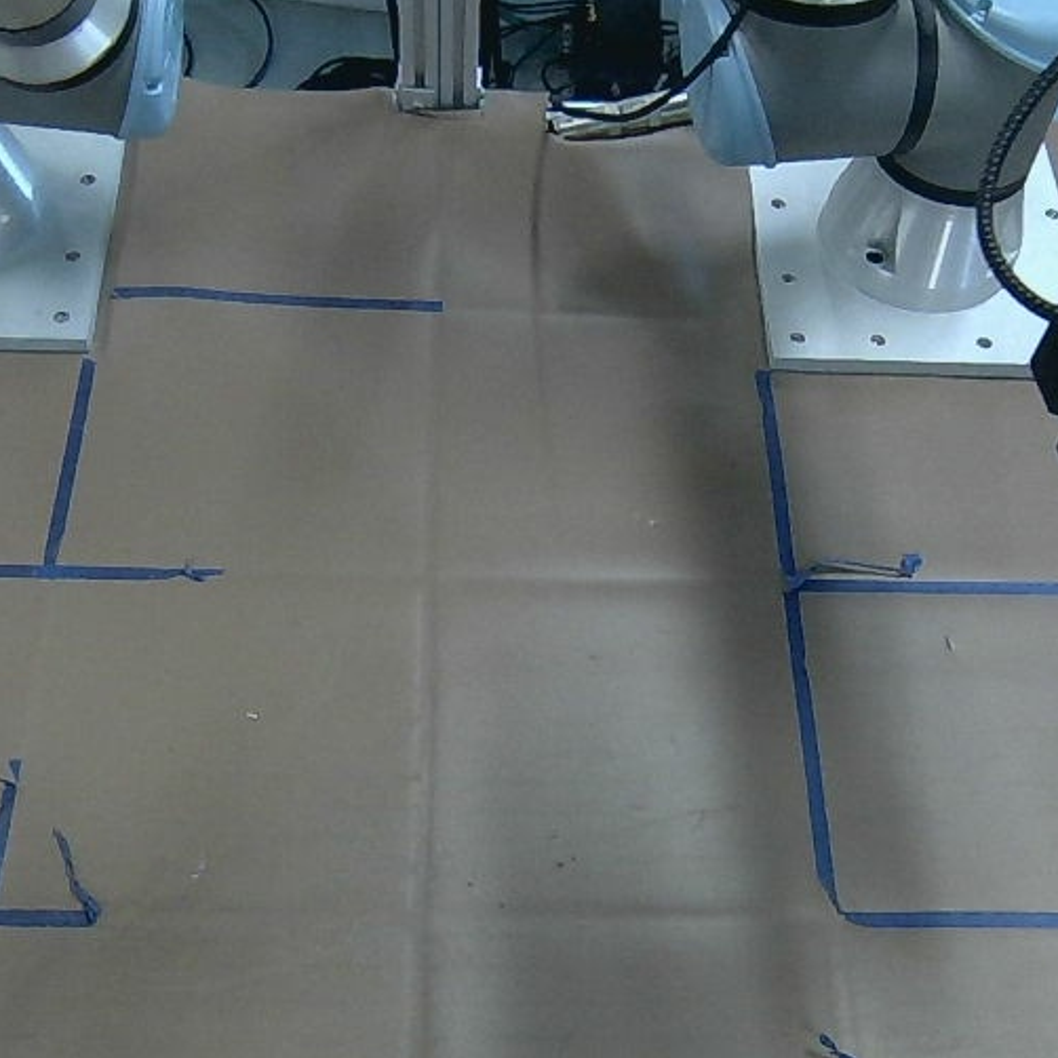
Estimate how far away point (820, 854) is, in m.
0.889
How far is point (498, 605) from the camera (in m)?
0.958
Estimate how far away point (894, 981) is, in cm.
85.0
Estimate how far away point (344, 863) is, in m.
0.868
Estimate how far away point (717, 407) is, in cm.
105.4
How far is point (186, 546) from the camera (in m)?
0.980
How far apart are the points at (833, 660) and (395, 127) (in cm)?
57.3
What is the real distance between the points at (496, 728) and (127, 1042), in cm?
28.4
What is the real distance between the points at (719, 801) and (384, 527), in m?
0.294
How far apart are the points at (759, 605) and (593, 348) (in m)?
0.247
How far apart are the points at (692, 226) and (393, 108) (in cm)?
26.5
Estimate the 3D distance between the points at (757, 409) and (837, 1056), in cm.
46.9
